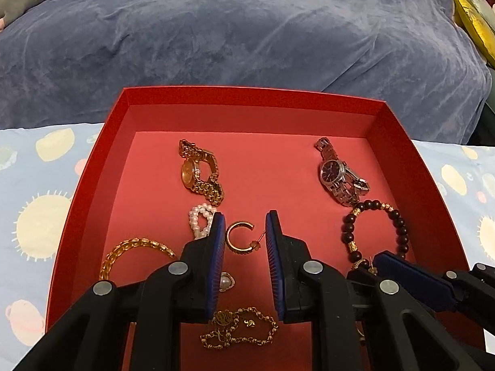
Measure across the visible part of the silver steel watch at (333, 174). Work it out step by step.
Physical size ≈ 2.6 cm
Edges: (322, 185), (346, 163)
Size in pixels = sqrt((346 - 322)^2 + (185 - 163)^2) = 33 px
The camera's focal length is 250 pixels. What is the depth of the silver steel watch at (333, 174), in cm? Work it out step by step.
Depth = focal length * physical size / size in pixels = 250 * 2.6 / 33 = 19.7 cm
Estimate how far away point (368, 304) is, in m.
0.064
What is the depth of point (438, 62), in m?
0.614
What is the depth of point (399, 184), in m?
0.188
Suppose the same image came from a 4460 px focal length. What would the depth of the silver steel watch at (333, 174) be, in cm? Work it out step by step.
Depth = focal length * physical size / size in pixels = 4460 * 2.6 / 33 = 351.4 cm
